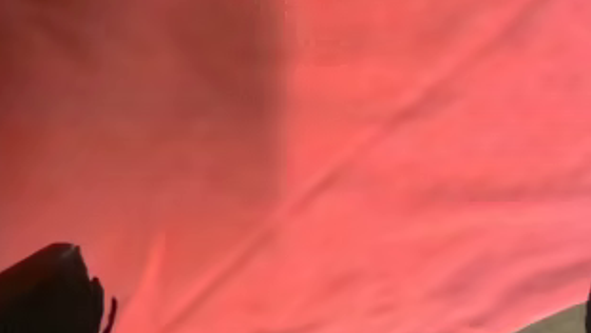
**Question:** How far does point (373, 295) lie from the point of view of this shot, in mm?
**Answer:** 243 mm

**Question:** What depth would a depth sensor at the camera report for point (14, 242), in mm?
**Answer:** 300 mm

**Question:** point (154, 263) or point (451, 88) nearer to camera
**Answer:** point (451, 88)

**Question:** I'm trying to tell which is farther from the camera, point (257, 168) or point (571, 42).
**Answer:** point (257, 168)

